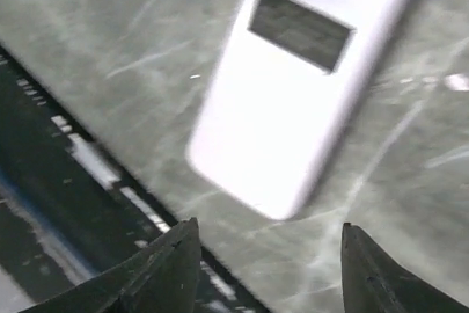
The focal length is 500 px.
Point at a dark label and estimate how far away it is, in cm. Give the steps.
Position in the image: (287, 24)
Endpoints: (256, 9), (342, 52)
Span in the image = sqrt((342 - 256)^2 + (52 - 9)^2) = 96 px
Actual span: about 3.5 cm
Depth = focal length * actual span / span in the image = 500 * 3.5 / 96 = 18.2 cm
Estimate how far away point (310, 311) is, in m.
0.230
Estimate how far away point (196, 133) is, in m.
0.207
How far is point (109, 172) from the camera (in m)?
0.257
